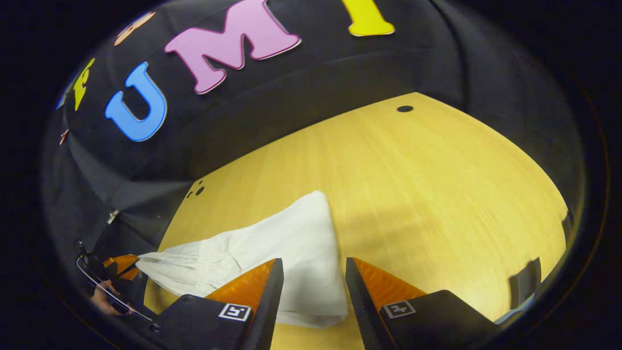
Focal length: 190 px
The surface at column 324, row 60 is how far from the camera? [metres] I'd say 0.486 metres.
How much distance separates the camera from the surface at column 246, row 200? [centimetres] The surface at column 246, row 200 sits about 48.6 centimetres away.
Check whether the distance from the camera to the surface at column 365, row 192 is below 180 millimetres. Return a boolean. False
